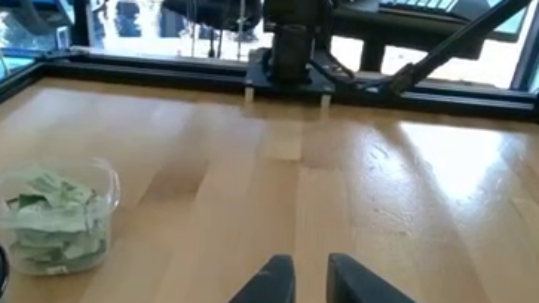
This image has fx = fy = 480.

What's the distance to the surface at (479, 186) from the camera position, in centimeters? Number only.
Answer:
49.0
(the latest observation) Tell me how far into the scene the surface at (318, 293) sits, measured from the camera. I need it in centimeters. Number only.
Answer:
32.7
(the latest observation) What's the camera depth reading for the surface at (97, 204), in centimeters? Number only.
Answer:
31.1
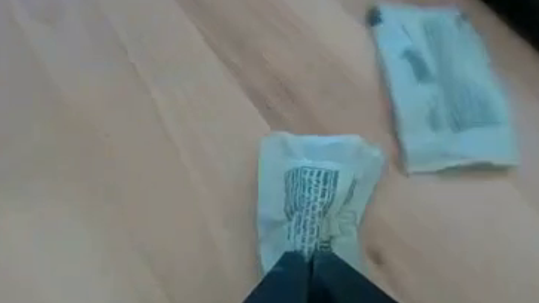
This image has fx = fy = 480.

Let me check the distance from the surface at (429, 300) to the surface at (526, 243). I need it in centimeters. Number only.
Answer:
3.8
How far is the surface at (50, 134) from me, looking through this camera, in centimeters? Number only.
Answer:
12.7
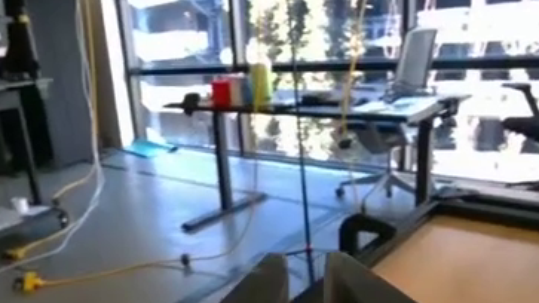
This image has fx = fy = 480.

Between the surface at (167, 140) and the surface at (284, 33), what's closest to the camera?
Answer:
surface at (284, 33)
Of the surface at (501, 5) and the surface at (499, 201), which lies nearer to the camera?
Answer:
surface at (499, 201)
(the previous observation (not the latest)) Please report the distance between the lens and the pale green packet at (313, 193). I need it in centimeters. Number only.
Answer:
11.7
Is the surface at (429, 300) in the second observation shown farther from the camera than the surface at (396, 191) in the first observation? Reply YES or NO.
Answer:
NO.
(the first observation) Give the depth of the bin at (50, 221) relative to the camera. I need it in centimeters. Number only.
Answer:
29.0
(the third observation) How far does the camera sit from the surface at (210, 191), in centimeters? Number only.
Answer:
319.6
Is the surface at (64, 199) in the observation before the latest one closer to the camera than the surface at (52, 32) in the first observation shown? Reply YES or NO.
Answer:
YES.
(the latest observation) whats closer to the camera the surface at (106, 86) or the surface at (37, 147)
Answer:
surface at (37, 147)
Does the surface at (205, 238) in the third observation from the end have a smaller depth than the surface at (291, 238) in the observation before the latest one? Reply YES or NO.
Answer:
NO.
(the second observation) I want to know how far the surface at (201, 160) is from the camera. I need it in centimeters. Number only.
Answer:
13.1
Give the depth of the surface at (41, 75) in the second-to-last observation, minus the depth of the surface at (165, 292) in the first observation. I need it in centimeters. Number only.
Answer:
-17.7
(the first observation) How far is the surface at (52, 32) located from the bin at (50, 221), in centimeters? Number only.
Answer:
223.8
